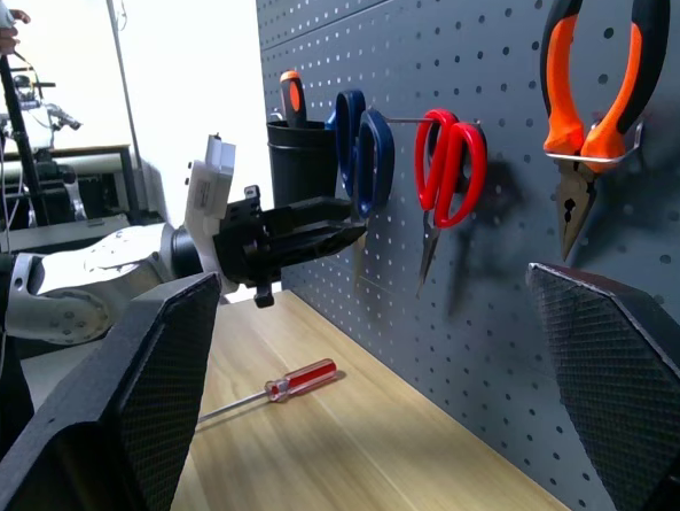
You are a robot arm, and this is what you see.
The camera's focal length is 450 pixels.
nearest pick (the spot at column 147, row 256, the small red-handled screwdriver at column 299, row 380) ... spot at column 147, row 256
depth excess of the spot at column 381, row 337 over the spot at column 161, row 339 (inches) ... 19
Euclidean the small red-handled screwdriver at column 299, row 380–the spot at column 147, row 256 (inches) ... 10
deeper object, the spot at column 426, row 75 vs the spot at column 162, row 356 ... spot at column 426, row 75
spatial distance the spot at column 321, row 424 to the spot at column 162, row 356 (inches) ... 17
the spot at column 476, row 227 camera range (inches) ... 14
spatial distance the spot at column 161, row 339 to the spot at column 476, row 227 (inches) ... 13
